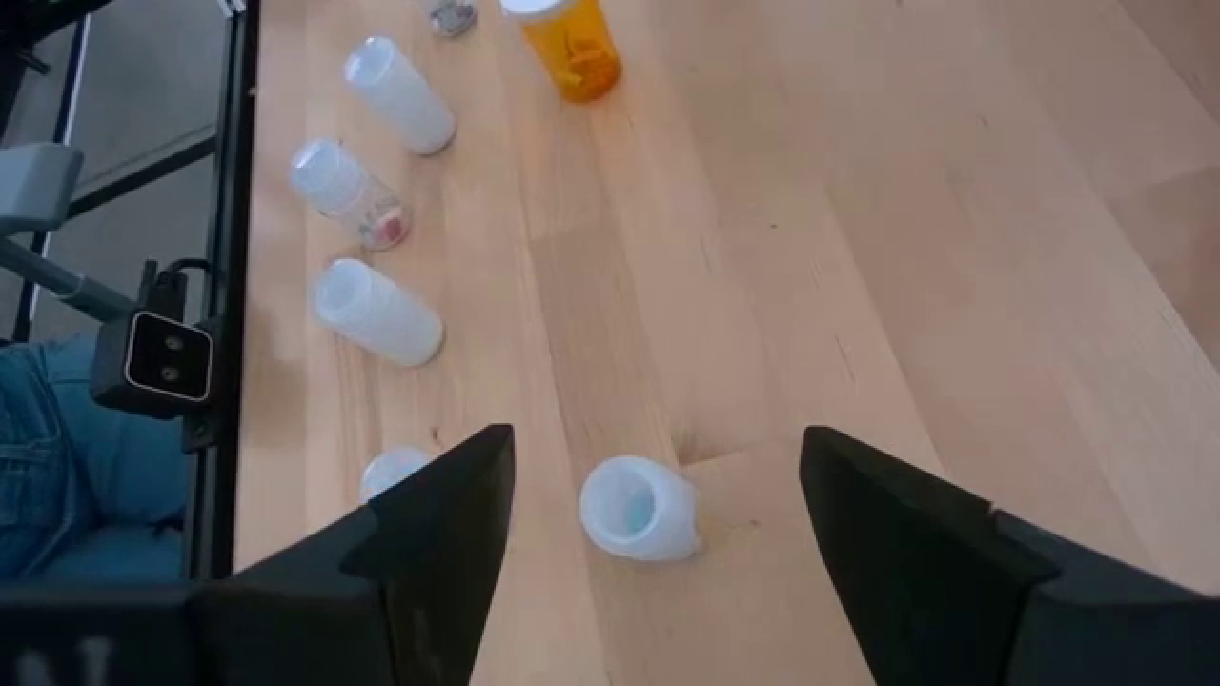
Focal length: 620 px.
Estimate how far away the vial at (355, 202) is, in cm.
30.8
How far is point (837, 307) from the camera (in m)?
0.26
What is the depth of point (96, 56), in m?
2.32
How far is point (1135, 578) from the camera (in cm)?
6.0
